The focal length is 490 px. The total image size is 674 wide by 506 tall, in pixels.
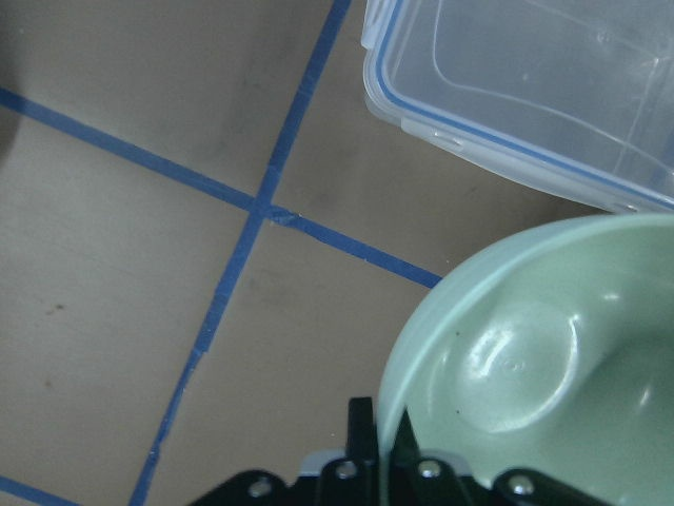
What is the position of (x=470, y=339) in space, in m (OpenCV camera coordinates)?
(0.044, 0.029, 0.164)

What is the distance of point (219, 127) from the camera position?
0.310 metres

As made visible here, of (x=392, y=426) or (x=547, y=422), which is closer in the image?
(x=392, y=426)

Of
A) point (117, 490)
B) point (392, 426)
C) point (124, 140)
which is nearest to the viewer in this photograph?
point (392, 426)

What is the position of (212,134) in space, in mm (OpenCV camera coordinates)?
(-80, -75, 310)

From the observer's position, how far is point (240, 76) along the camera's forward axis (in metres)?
0.307

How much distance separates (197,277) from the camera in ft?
1.051

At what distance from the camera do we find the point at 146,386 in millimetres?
327

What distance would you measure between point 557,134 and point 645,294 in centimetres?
19.2

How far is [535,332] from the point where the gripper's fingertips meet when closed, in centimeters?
6.3

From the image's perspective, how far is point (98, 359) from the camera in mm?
323

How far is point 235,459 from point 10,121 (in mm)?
262

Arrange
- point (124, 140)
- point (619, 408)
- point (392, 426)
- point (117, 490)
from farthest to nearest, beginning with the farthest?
point (117, 490), point (124, 140), point (619, 408), point (392, 426)

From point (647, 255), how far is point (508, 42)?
21.3cm

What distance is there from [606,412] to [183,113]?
27.5 centimetres

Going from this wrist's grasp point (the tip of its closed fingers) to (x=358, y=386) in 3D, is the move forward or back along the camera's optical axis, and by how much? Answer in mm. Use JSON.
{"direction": "forward", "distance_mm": 174}

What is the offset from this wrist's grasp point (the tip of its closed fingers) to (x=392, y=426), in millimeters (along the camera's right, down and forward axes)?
(3, -9, -23)

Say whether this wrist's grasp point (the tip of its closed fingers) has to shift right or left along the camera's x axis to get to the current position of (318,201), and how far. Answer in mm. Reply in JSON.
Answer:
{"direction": "left", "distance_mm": 25}

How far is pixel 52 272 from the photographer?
0.315 m

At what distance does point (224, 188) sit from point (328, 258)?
3.17 inches

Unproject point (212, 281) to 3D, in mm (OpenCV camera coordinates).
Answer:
(-83, 19, 321)

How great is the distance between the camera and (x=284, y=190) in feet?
1.039

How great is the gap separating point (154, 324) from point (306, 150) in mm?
151

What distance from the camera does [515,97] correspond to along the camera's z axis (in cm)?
31.1

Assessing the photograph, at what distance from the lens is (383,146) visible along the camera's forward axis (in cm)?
31.7

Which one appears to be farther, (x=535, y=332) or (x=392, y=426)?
(x=535, y=332)

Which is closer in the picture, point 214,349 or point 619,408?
point 619,408
